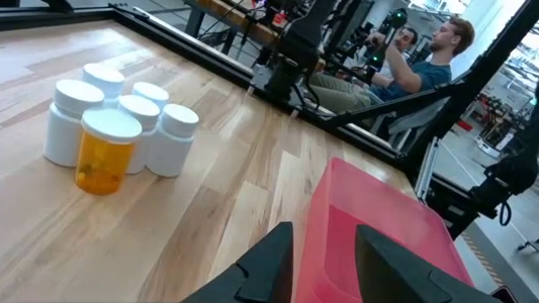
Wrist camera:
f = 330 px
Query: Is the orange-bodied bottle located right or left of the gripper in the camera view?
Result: left
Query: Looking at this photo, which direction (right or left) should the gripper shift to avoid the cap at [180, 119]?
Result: right
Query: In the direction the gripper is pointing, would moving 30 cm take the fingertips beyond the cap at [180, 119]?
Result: yes
